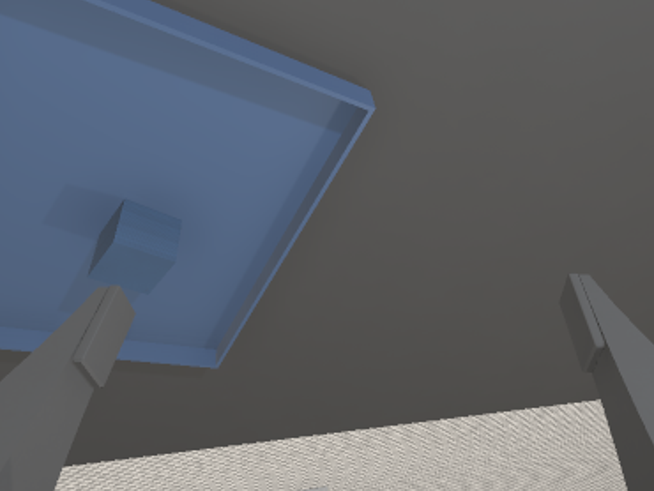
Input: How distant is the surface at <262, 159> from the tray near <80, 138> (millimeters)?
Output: The distance is about 105 millimeters.
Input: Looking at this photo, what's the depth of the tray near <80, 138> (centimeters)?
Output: The tray near <80, 138> sits about 31.9 centimeters away.
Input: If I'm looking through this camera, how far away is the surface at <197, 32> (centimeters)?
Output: The camera is 26.3 centimeters from the surface at <197, 32>.
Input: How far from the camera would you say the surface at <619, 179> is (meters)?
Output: I'd say 0.393 meters.
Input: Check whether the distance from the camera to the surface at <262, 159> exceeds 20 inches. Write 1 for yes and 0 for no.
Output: 0
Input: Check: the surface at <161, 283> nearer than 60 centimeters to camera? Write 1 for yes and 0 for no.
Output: 1
